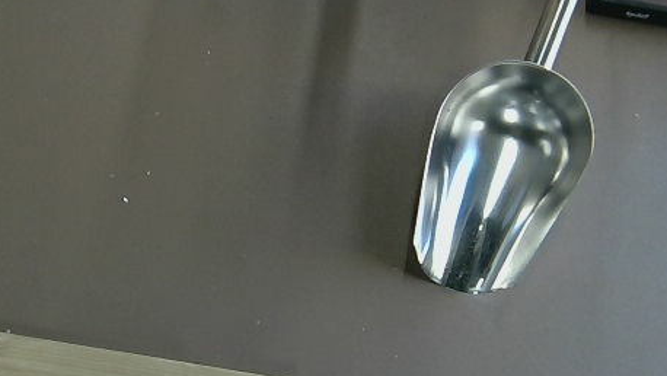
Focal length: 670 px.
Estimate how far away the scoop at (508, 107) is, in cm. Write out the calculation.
Real span ~ 9.2 cm
Opposite edges: (459, 83), (592, 149)
Span in pixels = sqrt((592 - 459)**2 + (149 - 83)**2) = 148 px
Distance from the camera = focal length * real span / span in pixels = 670 * 9.2 / 148 = 41.6 cm
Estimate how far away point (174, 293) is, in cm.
42.7
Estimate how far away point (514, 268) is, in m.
0.423
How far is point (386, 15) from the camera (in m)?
0.476
